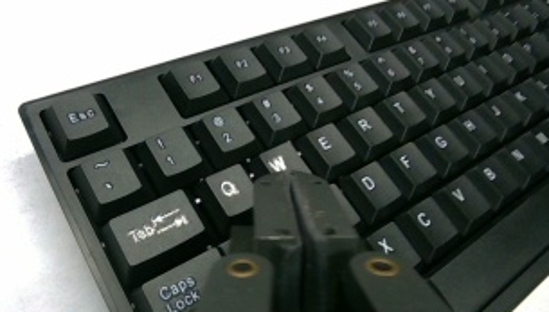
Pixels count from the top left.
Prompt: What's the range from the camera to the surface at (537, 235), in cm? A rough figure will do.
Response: The surface at (537, 235) has a depth from the camera of 14cm.

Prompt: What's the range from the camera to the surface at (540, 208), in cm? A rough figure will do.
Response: The surface at (540, 208) has a depth from the camera of 14cm.

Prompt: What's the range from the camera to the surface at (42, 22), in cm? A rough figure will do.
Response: The surface at (42, 22) has a depth from the camera of 16cm.

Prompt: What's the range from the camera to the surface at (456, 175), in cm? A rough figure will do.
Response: The surface at (456, 175) has a depth from the camera of 14cm.

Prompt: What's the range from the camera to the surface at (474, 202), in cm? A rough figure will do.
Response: The surface at (474, 202) has a depth from the camera of 13cm.

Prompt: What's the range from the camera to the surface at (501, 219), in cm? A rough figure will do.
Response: The surface at (501, 219) has a depth from the camera of 14cm.

